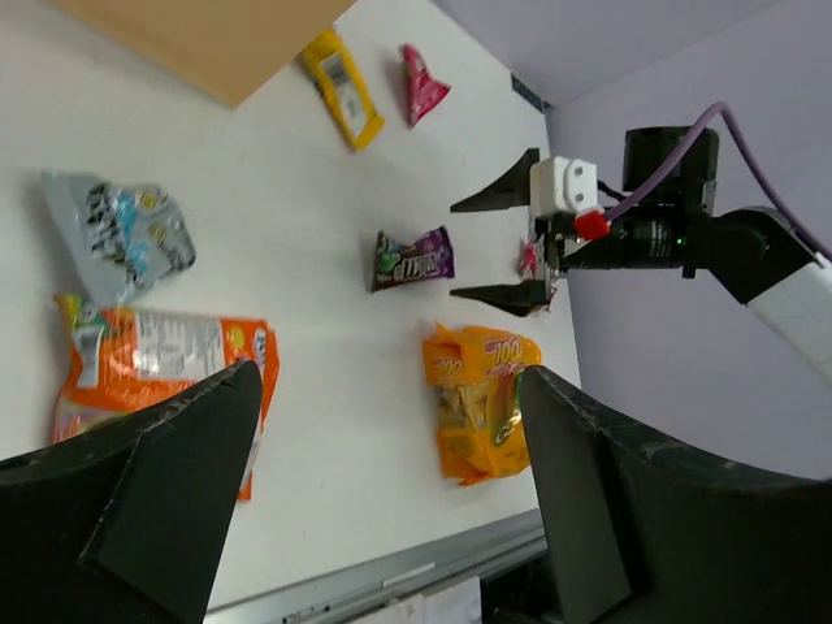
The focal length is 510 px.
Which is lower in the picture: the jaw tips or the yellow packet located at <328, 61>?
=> the jaw tips
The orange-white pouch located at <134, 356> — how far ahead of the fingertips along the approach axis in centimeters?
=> 9.4 cm
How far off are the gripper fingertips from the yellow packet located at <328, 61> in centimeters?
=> 44.0 cm
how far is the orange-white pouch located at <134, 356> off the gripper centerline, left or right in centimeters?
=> 16.0 cm to the left
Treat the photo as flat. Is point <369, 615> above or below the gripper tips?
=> below
